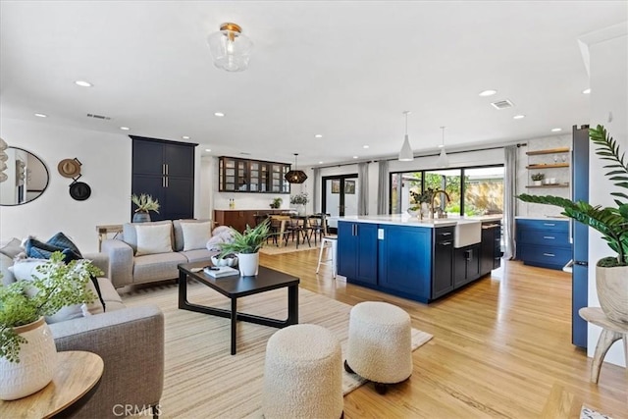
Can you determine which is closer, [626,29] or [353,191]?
[626,29]

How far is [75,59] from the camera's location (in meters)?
2.68

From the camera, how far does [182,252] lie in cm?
420

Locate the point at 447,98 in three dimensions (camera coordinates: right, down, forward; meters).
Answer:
(1.62, -1.34, 3.60)

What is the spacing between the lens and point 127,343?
4.72 feet

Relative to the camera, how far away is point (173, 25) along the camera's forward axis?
2.13 meters

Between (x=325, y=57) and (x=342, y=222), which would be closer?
(x=325, y=57)

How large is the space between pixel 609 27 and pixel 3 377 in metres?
3.80

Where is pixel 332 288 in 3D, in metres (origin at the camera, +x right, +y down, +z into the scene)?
(0.25, 1.08, 4.04)

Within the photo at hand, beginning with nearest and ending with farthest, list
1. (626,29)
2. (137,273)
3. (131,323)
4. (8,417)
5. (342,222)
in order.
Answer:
1. (8,417)
2. (131,323)
3. (626,29)
4. (137,273)
5. (342,222)

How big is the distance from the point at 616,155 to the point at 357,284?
3.03 metres

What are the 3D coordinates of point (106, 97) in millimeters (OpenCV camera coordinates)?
(-2554, -1377, 3666)

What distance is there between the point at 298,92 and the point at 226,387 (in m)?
2.97

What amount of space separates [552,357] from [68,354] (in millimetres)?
3095

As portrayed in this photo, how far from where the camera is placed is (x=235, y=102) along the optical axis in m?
3.84

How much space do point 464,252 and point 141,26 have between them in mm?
4198

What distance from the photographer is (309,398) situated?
57.0 inches

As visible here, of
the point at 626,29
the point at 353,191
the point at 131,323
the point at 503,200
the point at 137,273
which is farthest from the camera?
the point at 353,191

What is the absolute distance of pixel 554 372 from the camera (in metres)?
2.10

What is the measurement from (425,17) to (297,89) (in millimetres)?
1659

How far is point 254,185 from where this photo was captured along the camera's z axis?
934 centimetres

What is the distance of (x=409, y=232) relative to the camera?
356 cm

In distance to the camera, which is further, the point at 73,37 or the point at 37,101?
the point at 37,101
